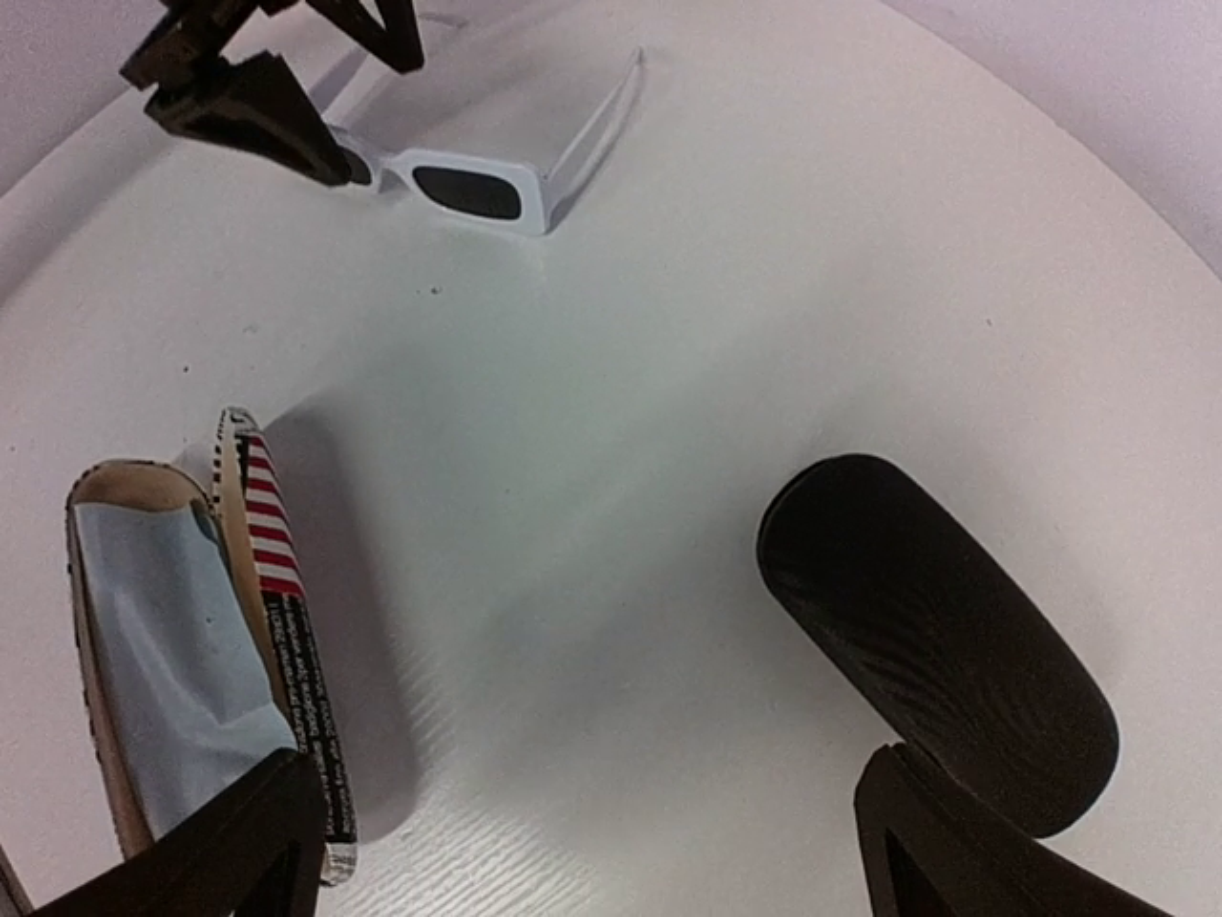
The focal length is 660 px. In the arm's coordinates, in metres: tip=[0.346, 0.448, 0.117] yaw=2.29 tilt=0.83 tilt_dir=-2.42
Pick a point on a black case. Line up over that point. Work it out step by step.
Black case: pixel (936, 640)
Spot straight below the gripper: (598, 748)
Error right in the picture ≈ 0.105 m
Error up in the picture ≈ 0.026 m
Picture right, in the arm's axes = (cos(yaw), sin(yaw)) = (cos(2.29), sin(2.29)) = (-0.659, 0.752)
Picture up, in the arm's axes = (-sin(yaw), cos(yaw)) = (-0.752, -0.659)
Move = error right × picture right + error up × picture up = 0.105 × (-0.659, 0.752) + 0.026 × (-0.752, -0.659) = (-0.089, 0.062) m
Goal = tip + move = (0.346, 0.448) + (-0.089, 0.062) = (0.257, 0.510) m
Length of the move = √((-0.089)² + 0.062²) = 0.108 m
Lined up already (within 0.02 m)? 0.108 ≥ 0.02, so no
